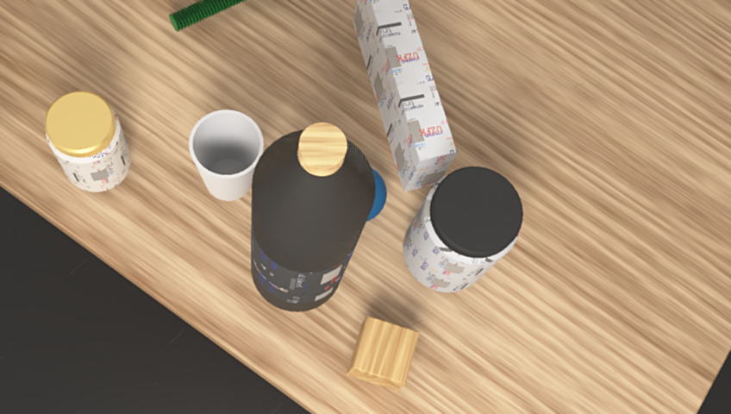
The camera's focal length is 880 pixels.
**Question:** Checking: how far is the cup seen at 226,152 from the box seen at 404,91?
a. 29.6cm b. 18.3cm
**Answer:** b. 18.3cm

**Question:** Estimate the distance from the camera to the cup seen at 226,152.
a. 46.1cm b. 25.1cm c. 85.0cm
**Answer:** c. 85.0cm

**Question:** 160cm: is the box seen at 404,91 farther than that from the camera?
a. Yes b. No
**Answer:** b. No

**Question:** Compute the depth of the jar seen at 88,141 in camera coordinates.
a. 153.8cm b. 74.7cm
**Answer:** b. 74.7cm

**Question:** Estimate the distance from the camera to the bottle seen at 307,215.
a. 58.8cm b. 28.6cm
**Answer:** a. 58.8cm

